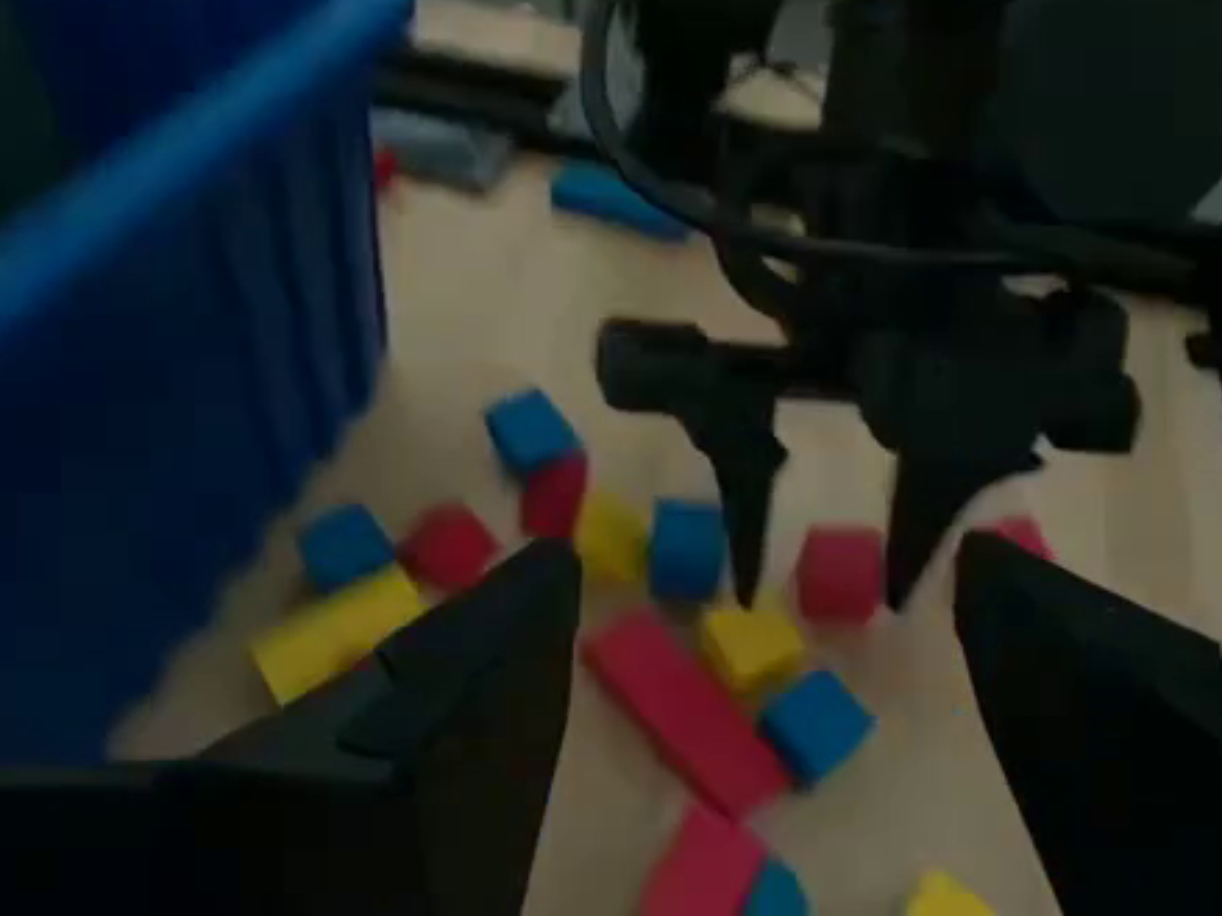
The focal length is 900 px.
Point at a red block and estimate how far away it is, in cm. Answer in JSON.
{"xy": [713, 747], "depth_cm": 33.3}
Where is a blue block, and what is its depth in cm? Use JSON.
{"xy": [816, 722], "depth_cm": 32.9}
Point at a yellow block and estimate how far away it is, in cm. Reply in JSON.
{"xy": [340, 625], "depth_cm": 33.6}
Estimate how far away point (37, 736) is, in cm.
27.9
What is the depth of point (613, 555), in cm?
38.6
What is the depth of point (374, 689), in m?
0.068
